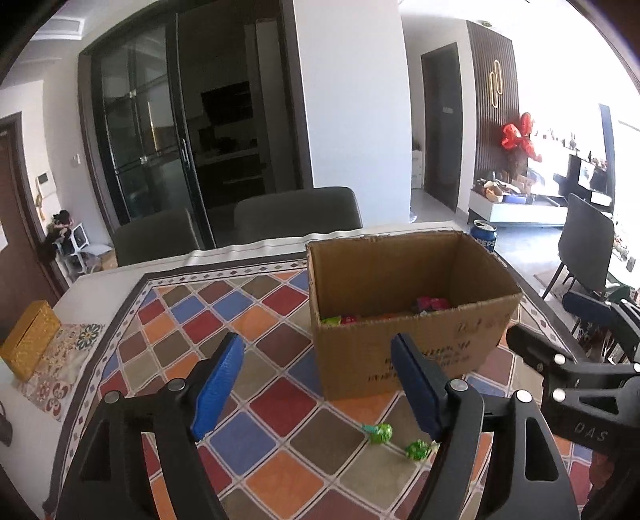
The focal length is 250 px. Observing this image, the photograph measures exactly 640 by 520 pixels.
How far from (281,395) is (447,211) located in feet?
9.759

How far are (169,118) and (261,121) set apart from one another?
0.601 m

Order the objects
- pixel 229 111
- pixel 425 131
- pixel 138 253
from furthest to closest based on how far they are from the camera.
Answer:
pixel 425 131 > pixel 229 111 > pixel 138 253

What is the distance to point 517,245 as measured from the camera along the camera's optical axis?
1840 mm

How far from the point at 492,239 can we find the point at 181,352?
0.620 meters

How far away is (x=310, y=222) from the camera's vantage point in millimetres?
692

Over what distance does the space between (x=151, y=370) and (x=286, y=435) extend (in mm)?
262

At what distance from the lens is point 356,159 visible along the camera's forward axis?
1.256 metres

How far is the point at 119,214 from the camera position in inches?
53.43

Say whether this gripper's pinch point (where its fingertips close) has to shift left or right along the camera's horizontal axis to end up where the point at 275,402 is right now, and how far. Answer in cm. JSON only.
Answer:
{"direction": "left", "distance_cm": 5.5}

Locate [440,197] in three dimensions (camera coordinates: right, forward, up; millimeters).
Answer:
(1671, 2924, 1014)

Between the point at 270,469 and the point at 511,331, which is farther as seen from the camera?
the point at 270,469

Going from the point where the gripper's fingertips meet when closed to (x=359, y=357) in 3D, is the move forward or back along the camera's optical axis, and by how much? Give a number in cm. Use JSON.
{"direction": "forward", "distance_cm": 9.0}

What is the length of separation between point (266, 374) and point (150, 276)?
1.629ft

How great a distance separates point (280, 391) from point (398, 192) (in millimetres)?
1370

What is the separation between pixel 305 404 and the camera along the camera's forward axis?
282 mm

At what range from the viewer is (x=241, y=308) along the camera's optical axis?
0.448m

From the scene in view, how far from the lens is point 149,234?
2.368ft

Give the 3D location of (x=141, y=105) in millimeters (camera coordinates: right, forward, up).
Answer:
(-1125, 997, 1067)

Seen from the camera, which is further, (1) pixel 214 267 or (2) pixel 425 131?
(2) pixel 425 131

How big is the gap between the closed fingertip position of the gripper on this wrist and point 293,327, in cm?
27.8

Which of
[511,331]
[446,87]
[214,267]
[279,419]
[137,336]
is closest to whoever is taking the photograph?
[511,331]

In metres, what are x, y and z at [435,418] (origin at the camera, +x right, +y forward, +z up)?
(0.039, 0.064, -0.048)

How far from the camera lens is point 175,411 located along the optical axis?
0.062 meters

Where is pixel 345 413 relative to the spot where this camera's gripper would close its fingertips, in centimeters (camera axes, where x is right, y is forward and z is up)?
(3.5, 13.6, -13.9)

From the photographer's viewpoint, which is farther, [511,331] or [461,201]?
[461,201]

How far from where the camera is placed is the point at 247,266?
574 mm
